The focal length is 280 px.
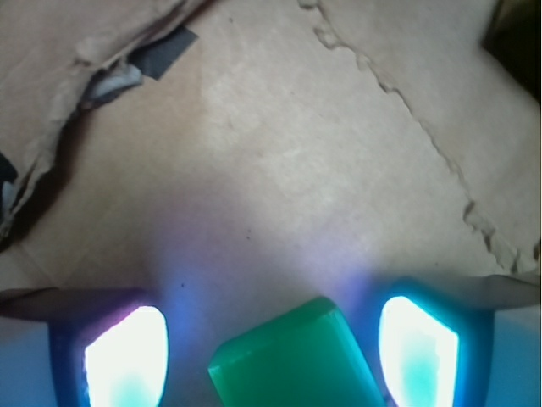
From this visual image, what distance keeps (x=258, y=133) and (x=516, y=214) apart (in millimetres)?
71

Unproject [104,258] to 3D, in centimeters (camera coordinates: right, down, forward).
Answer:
(-3.5, 1.1, 6.2)

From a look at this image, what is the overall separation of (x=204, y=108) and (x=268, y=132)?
0.016 m

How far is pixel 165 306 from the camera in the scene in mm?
64

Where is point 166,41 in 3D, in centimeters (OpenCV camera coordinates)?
(-2.1, -3.7, 6.1)

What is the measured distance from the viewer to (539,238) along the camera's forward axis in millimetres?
68

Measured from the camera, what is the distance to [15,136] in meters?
0.057

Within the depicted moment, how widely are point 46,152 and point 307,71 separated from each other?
2.31 inches

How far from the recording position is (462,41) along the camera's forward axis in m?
0.067

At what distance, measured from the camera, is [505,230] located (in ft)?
0.224

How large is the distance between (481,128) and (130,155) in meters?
0.087

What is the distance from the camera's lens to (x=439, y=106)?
0.067 m

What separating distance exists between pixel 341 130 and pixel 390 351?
57 millimetres

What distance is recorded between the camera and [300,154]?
6.5 cm

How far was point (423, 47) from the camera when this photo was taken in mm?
66

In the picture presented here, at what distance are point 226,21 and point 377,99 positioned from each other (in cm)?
4.0

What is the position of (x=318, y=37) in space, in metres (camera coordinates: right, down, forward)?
(0.014, -0.040, 0.064)

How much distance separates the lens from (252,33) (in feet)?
0.205
